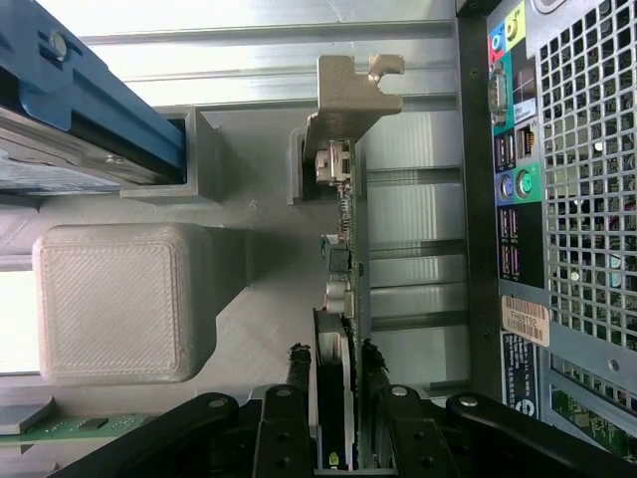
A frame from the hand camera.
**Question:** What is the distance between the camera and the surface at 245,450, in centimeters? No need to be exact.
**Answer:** 9

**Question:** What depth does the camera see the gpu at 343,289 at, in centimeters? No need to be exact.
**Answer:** 14

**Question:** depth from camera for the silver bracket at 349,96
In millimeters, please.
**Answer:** 86

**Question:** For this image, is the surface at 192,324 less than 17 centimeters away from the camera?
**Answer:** yes

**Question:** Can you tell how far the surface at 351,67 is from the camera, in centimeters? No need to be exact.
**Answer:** 9

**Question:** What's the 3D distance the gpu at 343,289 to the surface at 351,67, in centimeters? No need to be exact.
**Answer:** 8

